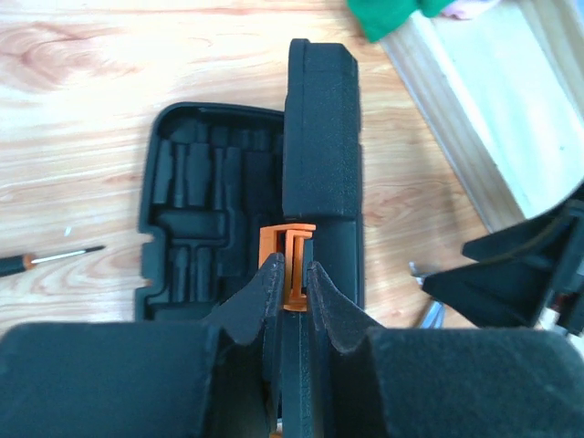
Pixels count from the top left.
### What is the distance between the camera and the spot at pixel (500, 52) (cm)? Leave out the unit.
44.1

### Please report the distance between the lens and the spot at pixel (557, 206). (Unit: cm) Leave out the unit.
27.7

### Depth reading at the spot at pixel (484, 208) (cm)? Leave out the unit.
39.9

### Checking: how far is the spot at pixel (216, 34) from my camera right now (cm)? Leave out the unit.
33.1

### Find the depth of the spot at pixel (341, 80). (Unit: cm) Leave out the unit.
17.4

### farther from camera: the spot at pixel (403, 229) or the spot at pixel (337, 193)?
spot at pixel (403, 229)

